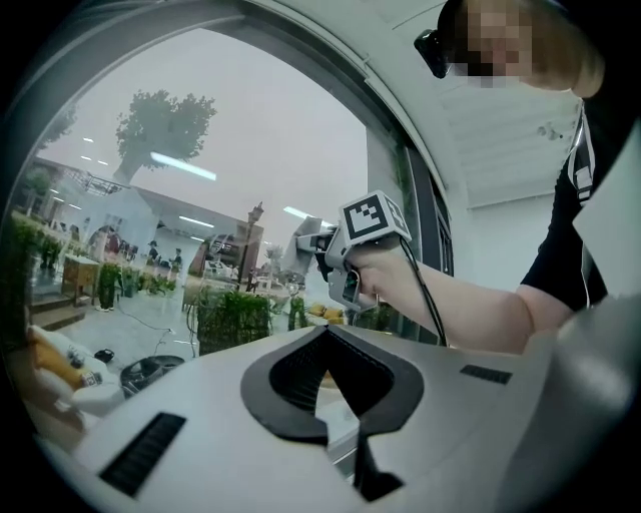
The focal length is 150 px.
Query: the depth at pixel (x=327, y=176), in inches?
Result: 28.1 inches
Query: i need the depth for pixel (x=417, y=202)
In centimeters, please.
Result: 98.3 centimeters
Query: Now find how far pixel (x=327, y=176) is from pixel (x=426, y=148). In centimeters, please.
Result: 120.6 centimeters
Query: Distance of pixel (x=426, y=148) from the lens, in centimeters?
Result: 110.1 centimeters
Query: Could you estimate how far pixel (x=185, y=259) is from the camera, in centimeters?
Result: 38.1 centimeters
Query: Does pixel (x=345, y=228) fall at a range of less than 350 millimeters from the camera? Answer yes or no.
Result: yes
